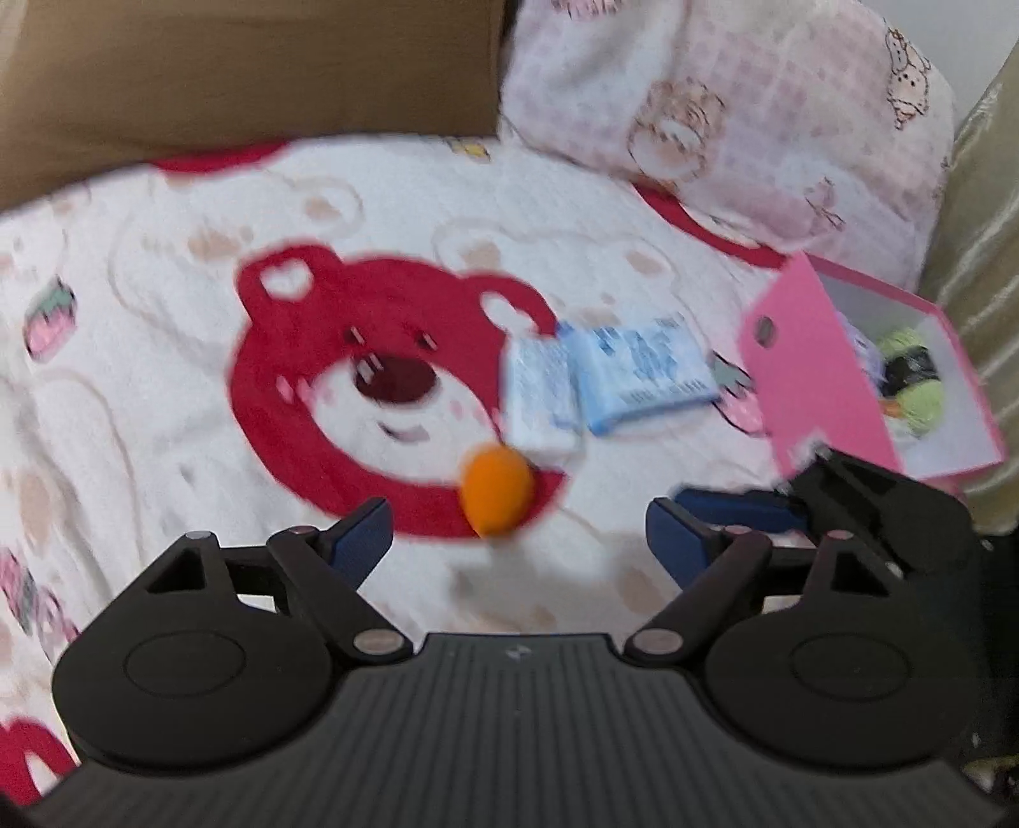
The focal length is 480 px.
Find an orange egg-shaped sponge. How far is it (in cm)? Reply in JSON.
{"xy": [497, 491], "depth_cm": 25.1}
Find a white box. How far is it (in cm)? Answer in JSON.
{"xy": [542, 395], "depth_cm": 29.9}
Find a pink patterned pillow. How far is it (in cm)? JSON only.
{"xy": [733, 109], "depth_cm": 41.1}
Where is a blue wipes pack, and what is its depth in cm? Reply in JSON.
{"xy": [644, 376], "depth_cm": 33.1}
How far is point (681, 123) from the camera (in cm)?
42.5
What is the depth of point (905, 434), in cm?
36.1
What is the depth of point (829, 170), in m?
0.43
